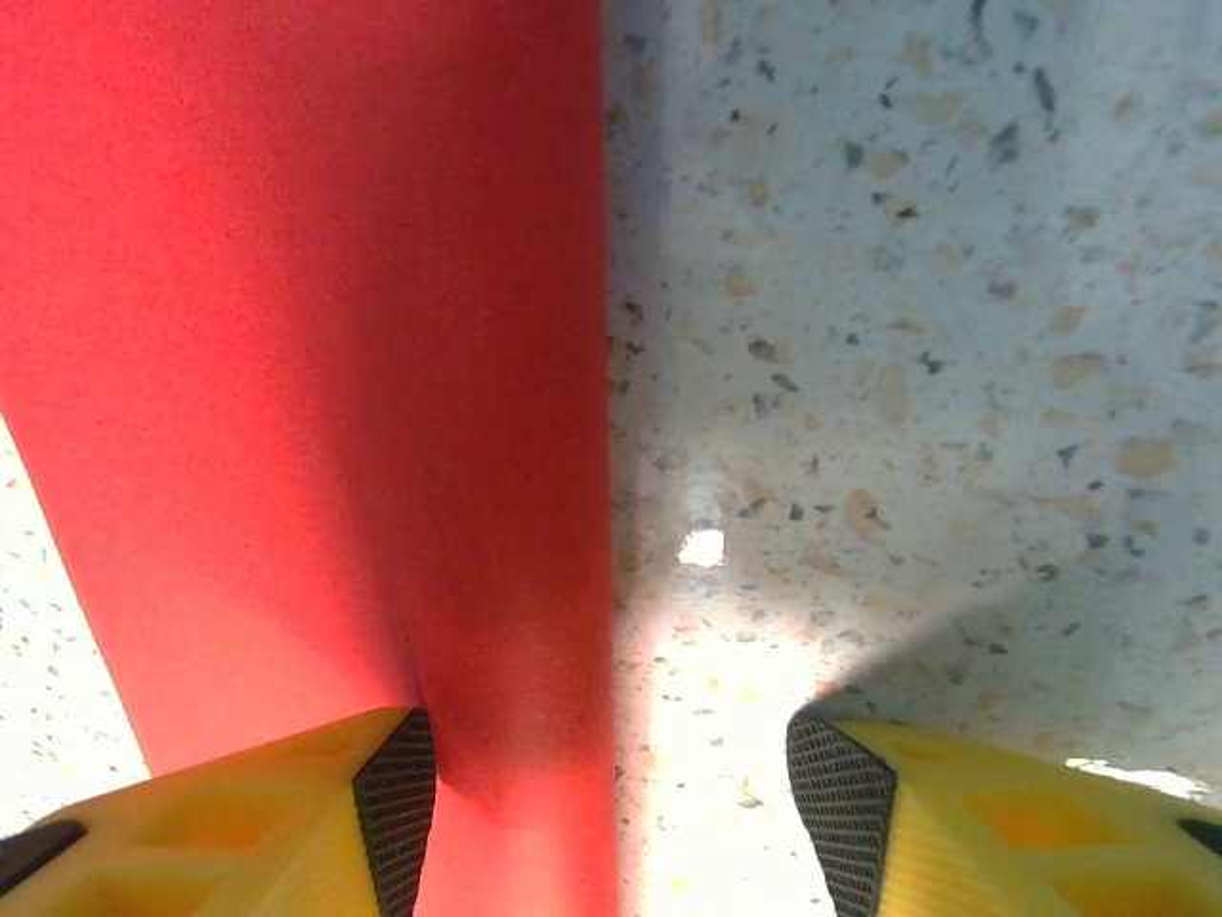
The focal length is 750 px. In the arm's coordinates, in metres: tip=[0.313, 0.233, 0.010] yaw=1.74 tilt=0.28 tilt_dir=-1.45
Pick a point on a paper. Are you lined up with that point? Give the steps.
Paper: pixel (327, 383)
Spot straight below the gripper: (633, 720)
Gap right in the picture ≈ -0.034 m
Gap up in the picture ≈ 0.044 m
Picture right, in the arm's axes = (cos(yaw), sin(yaw)) = (cos(1.74), sin(1.74)) = (-0.168, 0.986)
Picture up, in the arm's axes = (-sin(yaw), cos(yaw)) = (-0.986, -0.168)
Move = gap right × picture right + gap up × picture up = -0.034 × (-0.168, 0.986) + 0.044 × (-0.986, -0.168) = (-0.038, -0.041) m
Goal = tip + move = (0.313, 0.233) + (-0.038, -0.041) = (0.275, 0.192) m
Length of the move = √((-0.038)² + (-0.041)²) = 0.056 m
Lined up (within 0.02 m)? 0.056 ≥ 0.02, so no
